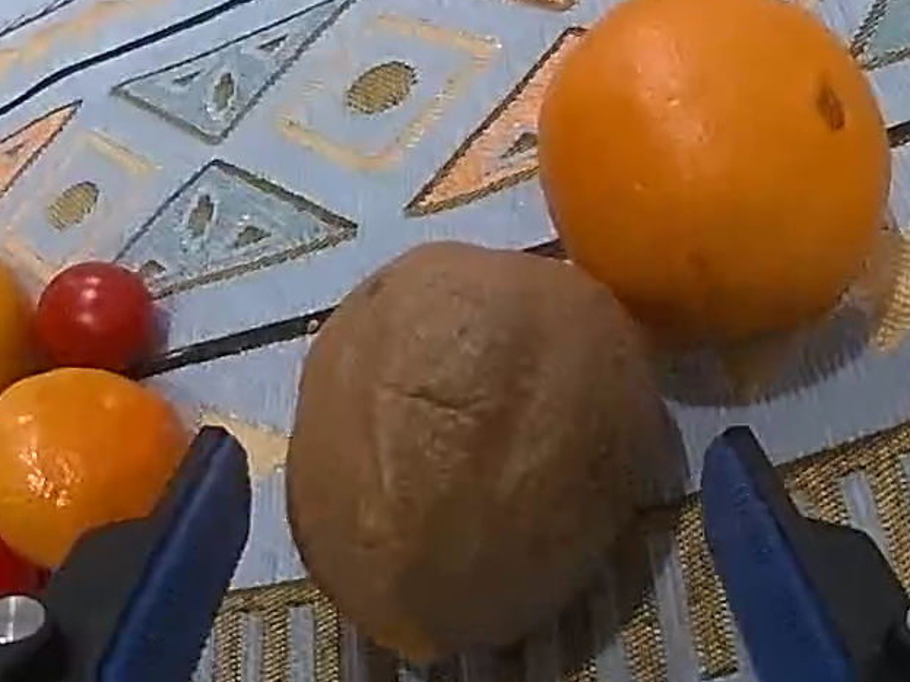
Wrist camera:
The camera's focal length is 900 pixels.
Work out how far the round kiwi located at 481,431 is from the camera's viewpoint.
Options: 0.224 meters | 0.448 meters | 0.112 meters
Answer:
0.112 meters
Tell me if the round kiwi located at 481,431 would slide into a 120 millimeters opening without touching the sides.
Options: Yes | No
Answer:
Yes
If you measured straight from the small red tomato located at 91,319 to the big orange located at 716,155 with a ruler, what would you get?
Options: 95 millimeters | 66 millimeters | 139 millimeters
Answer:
139 millimeters
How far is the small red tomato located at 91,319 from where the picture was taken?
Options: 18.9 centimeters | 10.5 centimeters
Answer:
18.9 centimeters
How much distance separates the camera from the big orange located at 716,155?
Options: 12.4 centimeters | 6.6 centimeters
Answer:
12.4 centimeters
